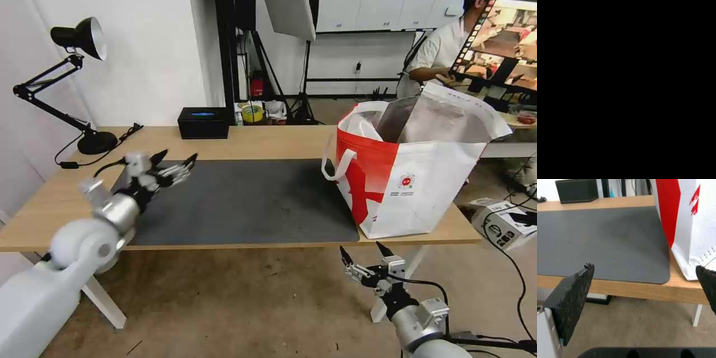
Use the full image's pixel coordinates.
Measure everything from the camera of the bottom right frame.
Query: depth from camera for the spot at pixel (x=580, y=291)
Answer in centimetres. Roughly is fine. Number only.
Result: 10
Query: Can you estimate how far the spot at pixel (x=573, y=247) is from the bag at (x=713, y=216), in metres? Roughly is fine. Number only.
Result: 0.31
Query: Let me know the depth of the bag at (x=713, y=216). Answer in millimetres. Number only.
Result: 150
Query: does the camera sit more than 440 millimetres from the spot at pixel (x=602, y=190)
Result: yes
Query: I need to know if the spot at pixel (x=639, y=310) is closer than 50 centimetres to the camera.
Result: no
